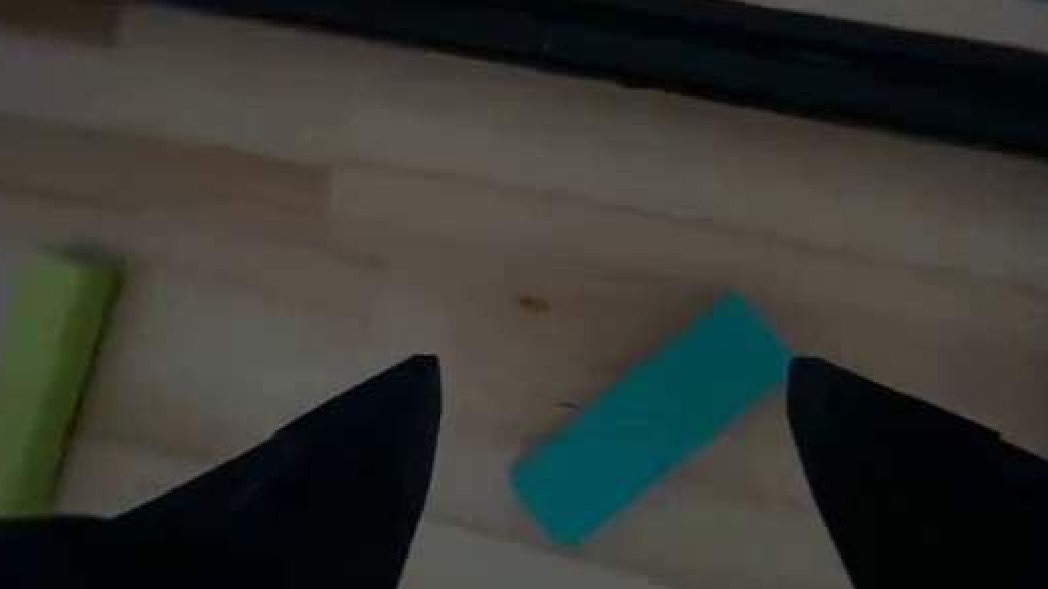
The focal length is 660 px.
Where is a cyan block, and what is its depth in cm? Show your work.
Pixel: (645, 449)
Opposite edges: (529, 514), (768, 327)
Size in pixels = √((768 - 529)² + (514 - 327)²) = 303 px
Physical size ≈ 7.7 cm
Distance from the camera = focal length · physical size / size in pixels = 660 · 7.7 / 303 = 16.8 cm
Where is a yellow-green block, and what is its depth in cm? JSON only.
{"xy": [35, 380], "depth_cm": 18.3}
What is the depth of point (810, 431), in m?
0.10
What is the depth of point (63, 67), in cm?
20.2
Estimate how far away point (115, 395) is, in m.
0.20
